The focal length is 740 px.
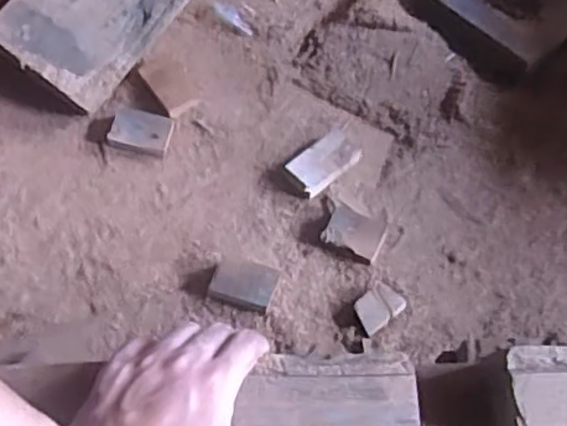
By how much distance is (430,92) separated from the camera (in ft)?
3.13

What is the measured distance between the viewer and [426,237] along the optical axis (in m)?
0.89

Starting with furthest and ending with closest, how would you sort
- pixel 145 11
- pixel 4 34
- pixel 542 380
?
pixel 145 11, pixel 4 34, pixel 542 380

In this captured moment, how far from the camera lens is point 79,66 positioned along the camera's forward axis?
2.927 ft

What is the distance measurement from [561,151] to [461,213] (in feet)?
0.54

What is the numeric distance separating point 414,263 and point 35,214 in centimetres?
45.7

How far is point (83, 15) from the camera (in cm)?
93.2

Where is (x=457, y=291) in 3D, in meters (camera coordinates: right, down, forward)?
(0.201, 0.091, 0.857)

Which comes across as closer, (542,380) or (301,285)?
(542,380)

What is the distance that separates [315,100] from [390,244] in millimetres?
223

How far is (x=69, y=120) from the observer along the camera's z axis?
96.2 cm

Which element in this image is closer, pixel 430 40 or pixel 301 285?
pixel 301 285

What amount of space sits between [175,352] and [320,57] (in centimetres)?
66.2

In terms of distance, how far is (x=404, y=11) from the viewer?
0.99m

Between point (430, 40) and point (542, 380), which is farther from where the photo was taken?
point (430, 40)

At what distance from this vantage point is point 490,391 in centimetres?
47.4

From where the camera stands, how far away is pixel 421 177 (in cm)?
91.6

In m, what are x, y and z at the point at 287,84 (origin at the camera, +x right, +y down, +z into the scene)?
(0.006, -0.172, 0.988)

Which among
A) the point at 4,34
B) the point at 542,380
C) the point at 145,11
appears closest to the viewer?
the point at 542,380

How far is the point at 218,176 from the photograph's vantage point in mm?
927

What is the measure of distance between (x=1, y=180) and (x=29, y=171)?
0.109ft

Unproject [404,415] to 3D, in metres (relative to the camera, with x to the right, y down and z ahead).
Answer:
(0.066, 0.110, 0.411)

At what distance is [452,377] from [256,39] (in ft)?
2.12
